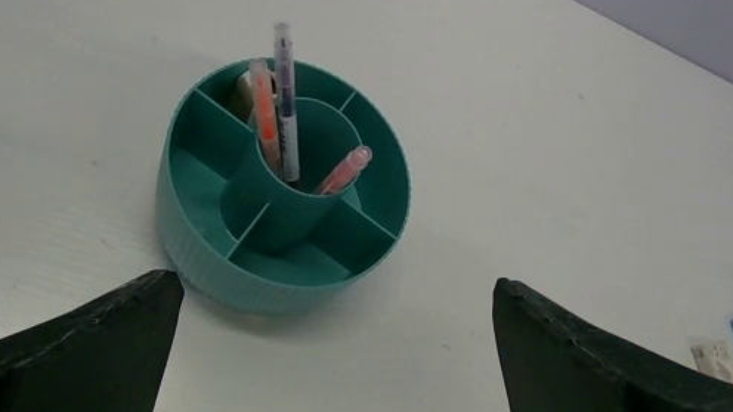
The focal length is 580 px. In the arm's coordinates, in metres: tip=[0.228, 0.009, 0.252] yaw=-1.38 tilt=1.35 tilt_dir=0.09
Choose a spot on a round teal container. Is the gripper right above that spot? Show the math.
Round teal container: pixel (269, 247)
Going straight down, the gripper lands at: (185, 406)
Offset right in the image ≈ 0.034 m
Offset up in the image ≈ 0.094 m
Image right, in the arm's axes = (cos(yaw), sin(yaw)) = (cos(-1.38), sin(-1.38)) = (0.190, -0.982)
Image up, in the arm's axes = (-sin(yaw), cos(yaw)) = (0.982, 0.190)
Move = offset right × image right + offset up × image up = 0.034 × (0.190, -0.982) + 0.094 × (0.982, 0.190) = (0.099, -0.016) m
New position = tip + move = (0.228, 0.009) + (0.099, -0.016) = (0.327, -0.007) m
Distance to move = √(0.099² + (-0.016)²) = 0.100 m
Lined up (within 0.02 m)? 0.100 ≥ 0.02, so no
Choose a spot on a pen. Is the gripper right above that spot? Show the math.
Pen: pixel (342, 176)
Going straight down, the gripper lands at: (185, 406)
Offset right in the image ≈ 0.043 m
Offset up in the image ≈ 0.098 m
Image right, in the arm's axes = (cos(yaw), sin(yaw)) = (cos(-1.38), sin(-1.38)) = (0.190, -0.982)
Image up, in the arm's axes = (-sin(yaw), cos(yaw)) = (0.982, 0.190)
Move = offset right × image right + offset up × image up = 0.043 × (0.190, -0.982) + 0.098 × (0.982, 0.190) = (0.104, -0.024) m
New position = tip + move = (0.228, 0.009) + (0.104, -0.024) = (0.332, -0.015) m
Distance to move = √(0.104² + (-0.024)²) = 0.107 m
Lined up (within 0.02 m)? 0.107 ≥ 0.02, so no
